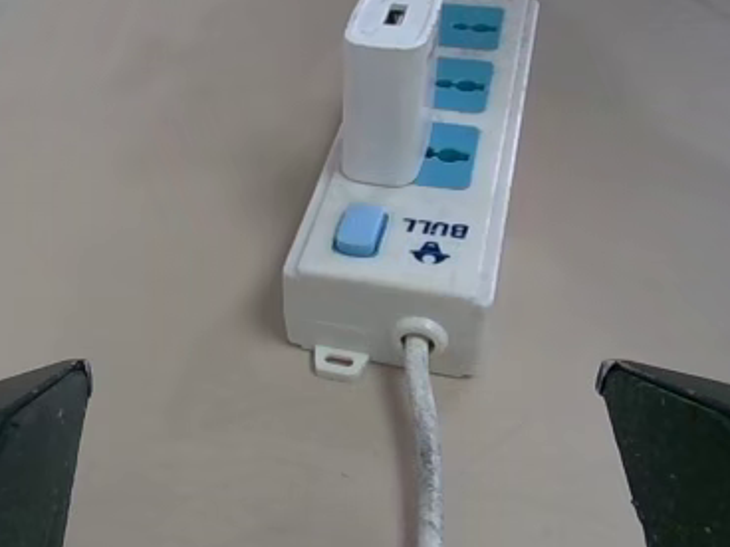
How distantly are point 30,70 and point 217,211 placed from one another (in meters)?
0.140

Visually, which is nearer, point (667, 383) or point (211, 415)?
point (667, 383)

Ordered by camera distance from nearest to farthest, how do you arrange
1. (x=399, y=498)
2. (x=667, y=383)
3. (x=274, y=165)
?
(x=667, y=383), (x=399, y=498), (x=274, y=165)

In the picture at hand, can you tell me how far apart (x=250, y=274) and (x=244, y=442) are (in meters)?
0.065

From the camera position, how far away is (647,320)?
24.8 cm

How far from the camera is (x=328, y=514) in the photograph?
19.8 cm

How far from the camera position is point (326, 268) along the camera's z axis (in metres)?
0.214

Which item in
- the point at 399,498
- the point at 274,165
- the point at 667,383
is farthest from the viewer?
the point at 274,165

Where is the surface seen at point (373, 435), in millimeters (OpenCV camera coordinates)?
(2, 45, 216)

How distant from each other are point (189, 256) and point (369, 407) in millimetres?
86

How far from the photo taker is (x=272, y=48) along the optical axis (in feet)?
1.172

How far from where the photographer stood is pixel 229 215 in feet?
0.910

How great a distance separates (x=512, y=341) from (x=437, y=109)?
0.080 m

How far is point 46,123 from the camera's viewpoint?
0.318 meters

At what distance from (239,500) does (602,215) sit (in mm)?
160

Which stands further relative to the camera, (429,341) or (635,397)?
(429,341)

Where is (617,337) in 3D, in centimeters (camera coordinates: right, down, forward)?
(7.5, 2.0, 24.3)

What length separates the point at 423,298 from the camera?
0.692 ft

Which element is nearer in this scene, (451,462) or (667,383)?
(667,383)

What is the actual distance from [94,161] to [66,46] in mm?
95

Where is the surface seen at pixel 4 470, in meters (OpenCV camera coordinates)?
(-0.033, 0.018, 0.068)

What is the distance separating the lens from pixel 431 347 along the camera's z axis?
8.77 inches

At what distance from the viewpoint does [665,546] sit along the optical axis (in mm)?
89
